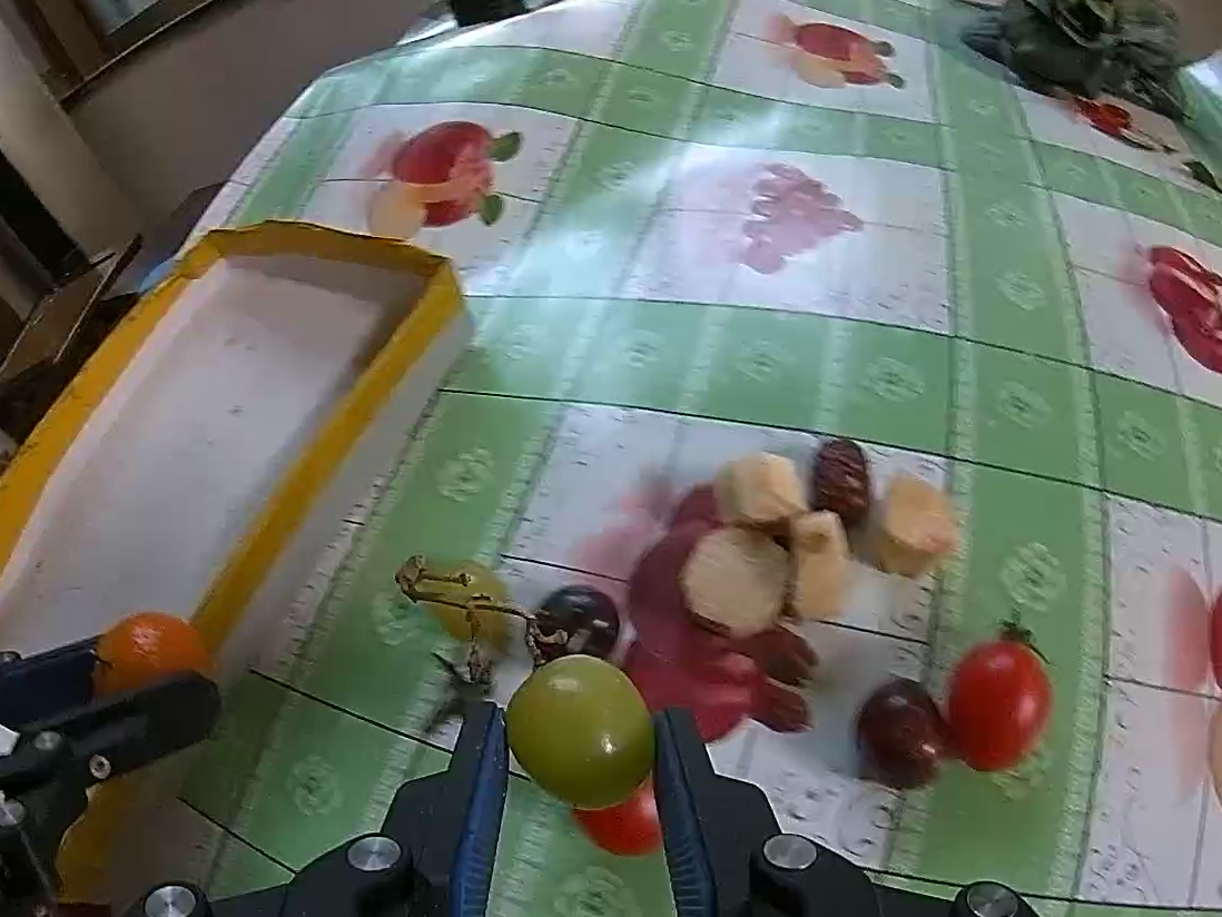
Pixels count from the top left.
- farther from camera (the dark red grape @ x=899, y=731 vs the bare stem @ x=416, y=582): bare stem
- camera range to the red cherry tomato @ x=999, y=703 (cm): 14.6
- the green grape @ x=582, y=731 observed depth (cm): 10.9
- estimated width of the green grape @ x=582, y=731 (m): 0.024
